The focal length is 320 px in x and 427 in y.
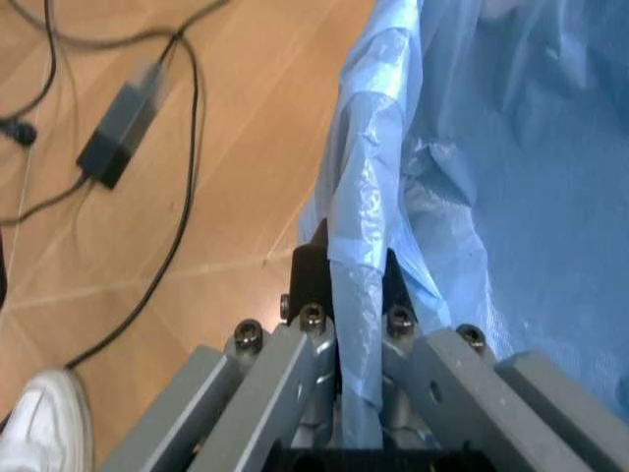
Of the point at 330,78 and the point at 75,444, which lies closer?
the point at 75,444

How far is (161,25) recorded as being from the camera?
22.88 inches

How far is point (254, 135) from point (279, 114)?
4.8cm

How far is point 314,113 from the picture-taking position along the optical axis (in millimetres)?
504

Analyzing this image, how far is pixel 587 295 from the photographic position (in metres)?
0.189

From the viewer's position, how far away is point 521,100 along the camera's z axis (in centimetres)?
19.0

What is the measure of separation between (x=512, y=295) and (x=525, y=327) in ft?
0.054

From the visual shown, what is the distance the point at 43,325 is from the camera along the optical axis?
44.4 cm

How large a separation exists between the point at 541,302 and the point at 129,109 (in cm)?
56.0

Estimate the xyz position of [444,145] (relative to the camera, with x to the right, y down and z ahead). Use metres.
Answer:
(0.088, -0.046, 0.215)

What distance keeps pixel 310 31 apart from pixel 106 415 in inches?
20.81

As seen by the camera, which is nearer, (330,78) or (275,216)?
(275,216)

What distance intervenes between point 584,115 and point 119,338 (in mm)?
512

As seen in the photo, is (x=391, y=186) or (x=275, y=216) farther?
(x=275, y=216)

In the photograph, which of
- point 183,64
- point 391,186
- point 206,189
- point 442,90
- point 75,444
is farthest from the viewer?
point 183,64

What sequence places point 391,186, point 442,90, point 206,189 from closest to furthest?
point 391,186, point 442,90, point 206,189

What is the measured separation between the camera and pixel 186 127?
516mm

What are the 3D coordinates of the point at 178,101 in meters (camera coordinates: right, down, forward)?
(-0.228, -0.168, 0.531)

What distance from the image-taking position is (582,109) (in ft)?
0.583

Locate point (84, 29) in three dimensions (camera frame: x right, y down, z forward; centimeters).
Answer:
(-43.5, -29.1, 59.6)

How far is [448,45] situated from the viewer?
0.180 metres

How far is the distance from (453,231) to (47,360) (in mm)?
522

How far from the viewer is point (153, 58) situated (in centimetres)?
56.2
